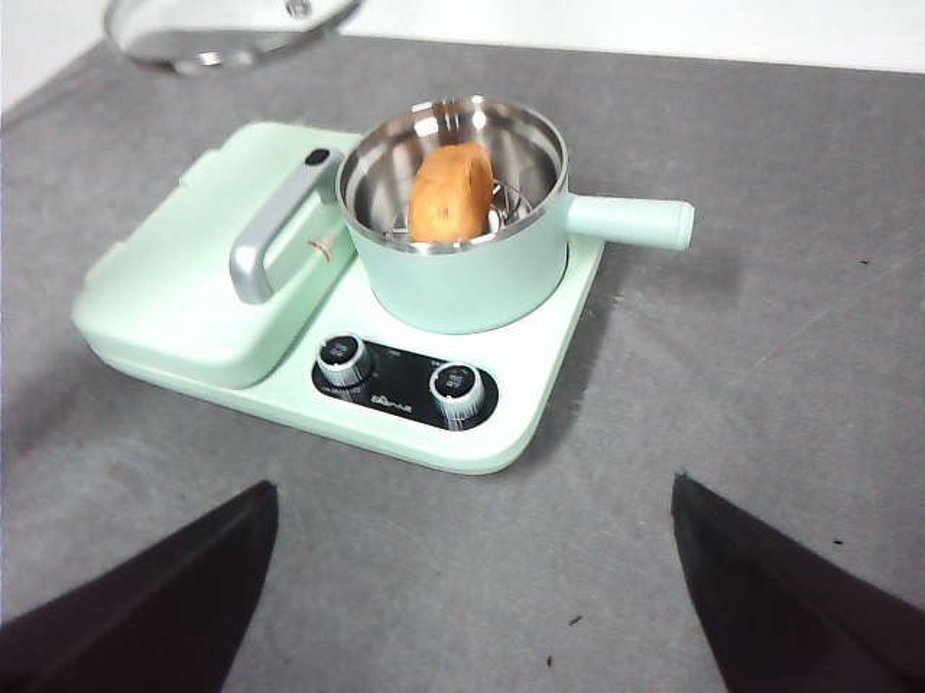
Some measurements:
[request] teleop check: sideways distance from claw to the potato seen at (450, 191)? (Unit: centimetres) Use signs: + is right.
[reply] -1.6
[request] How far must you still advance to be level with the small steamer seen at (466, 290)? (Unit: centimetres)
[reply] 29.8
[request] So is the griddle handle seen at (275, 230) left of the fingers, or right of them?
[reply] left
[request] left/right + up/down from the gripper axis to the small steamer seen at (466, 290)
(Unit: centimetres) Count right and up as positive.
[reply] [-0.6, -4.7]
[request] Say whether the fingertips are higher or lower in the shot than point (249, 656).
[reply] higher
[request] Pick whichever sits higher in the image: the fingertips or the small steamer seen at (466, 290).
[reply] the small steamer seen at (466, 290)
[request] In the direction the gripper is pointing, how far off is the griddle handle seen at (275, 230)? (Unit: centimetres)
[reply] 34.0
